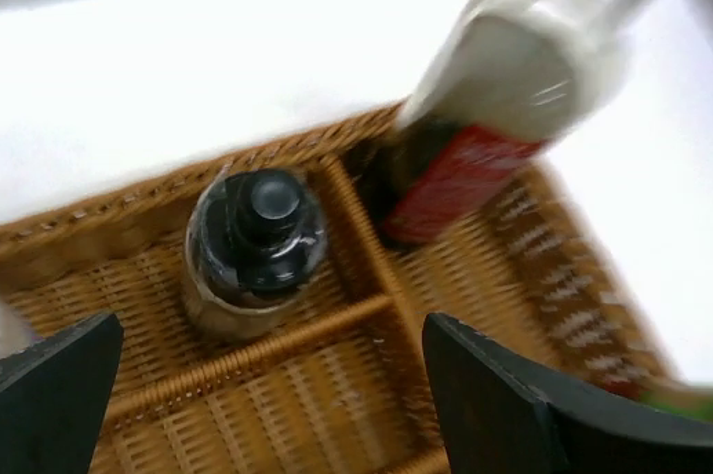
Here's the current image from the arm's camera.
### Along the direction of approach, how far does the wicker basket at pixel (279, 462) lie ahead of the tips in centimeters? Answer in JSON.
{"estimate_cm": 2.5}

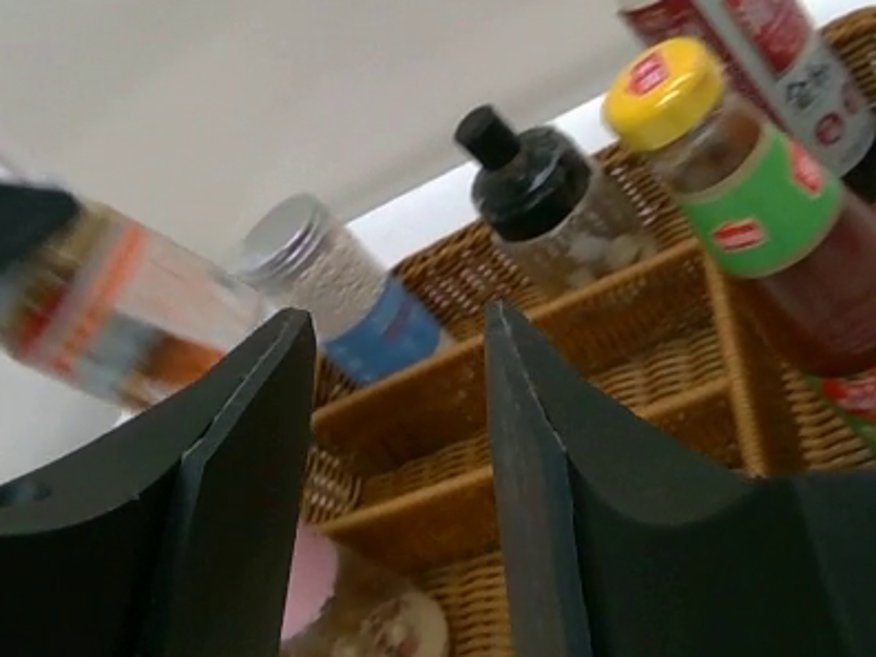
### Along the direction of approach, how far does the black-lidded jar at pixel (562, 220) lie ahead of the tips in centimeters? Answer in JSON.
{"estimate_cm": 18.4}

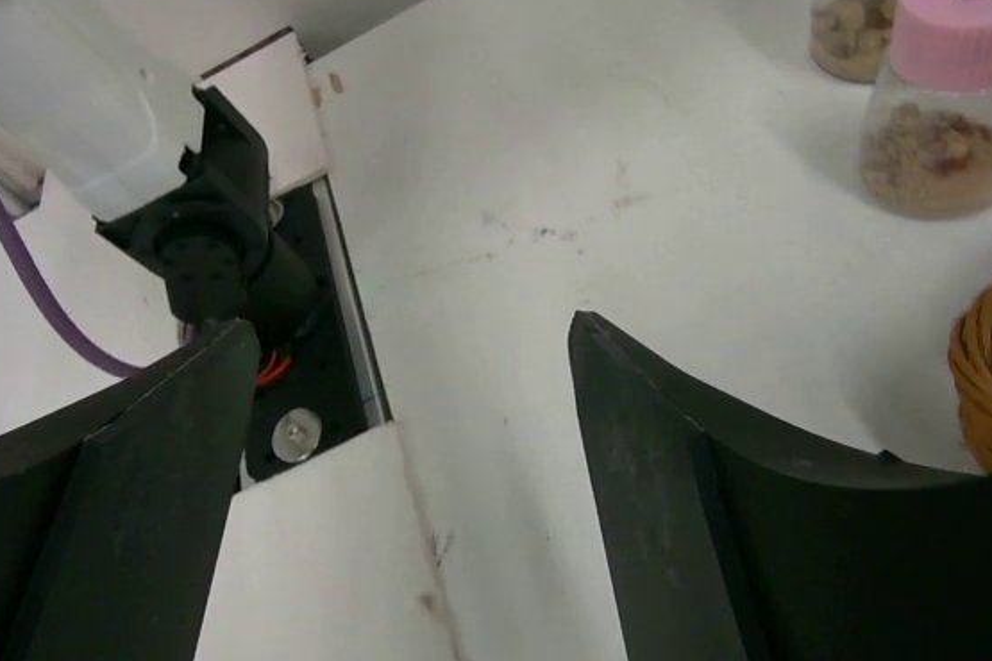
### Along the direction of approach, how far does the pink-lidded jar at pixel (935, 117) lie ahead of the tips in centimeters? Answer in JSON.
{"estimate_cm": 13.3}

